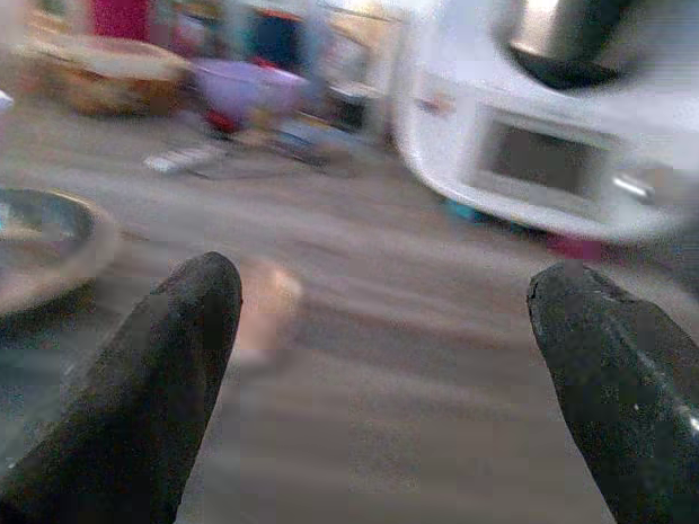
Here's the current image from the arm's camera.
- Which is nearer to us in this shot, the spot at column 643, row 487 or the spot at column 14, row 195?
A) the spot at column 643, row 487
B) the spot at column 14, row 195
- A
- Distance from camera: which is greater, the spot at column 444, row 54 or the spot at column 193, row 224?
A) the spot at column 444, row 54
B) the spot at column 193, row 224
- A
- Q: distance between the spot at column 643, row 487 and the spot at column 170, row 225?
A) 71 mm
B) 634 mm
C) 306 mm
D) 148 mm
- C
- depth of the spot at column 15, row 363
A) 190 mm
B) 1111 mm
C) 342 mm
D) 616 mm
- A
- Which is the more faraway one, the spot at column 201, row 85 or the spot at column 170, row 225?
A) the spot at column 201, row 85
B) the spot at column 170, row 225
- A
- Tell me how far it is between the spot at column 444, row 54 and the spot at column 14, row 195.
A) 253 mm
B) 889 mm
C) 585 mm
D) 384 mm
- D
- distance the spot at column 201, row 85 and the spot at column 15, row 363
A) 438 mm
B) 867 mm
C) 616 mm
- A
